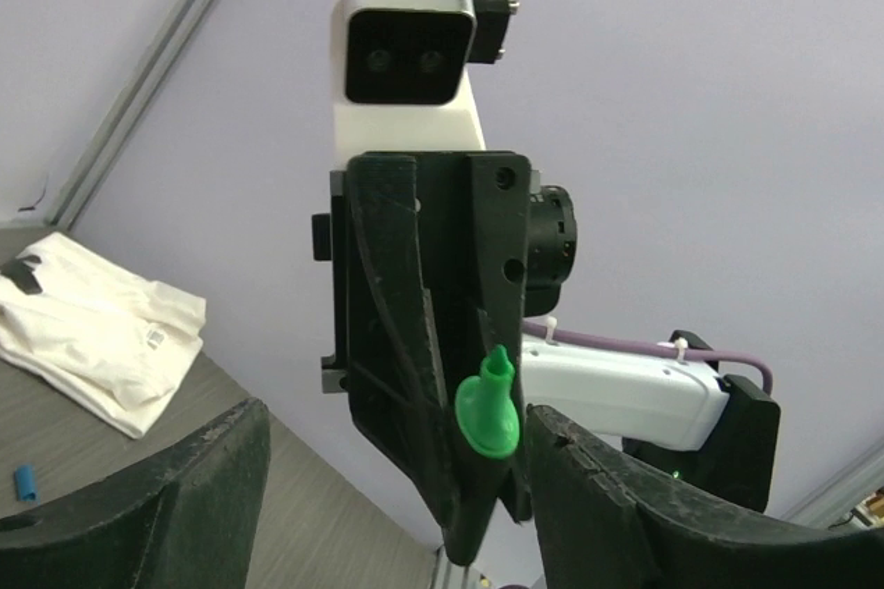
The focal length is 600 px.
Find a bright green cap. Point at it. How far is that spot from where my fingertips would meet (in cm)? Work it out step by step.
Where the fingertips would meet: pixel (394, 410), depth ≈ 14.9 cm
Bright green cap: pixel (485, 410), depth ≈ 16.2 cm
Ahead = object depth - fingertip depth = 16.2 - 14.9 = 1.3 cm
Right of the fingertips ≈ 2.4 cm
Down from the fingertips ≈ 0.2 cm
Total distance = √(ahead² + right² + down²) = √(1.3² + 2.4² + 0.2²) = 2.7 cm
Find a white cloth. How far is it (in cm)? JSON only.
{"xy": [103, 333], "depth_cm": 67.9}
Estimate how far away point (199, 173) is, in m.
0.824
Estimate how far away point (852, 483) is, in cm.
75.6
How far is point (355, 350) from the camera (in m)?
0.222
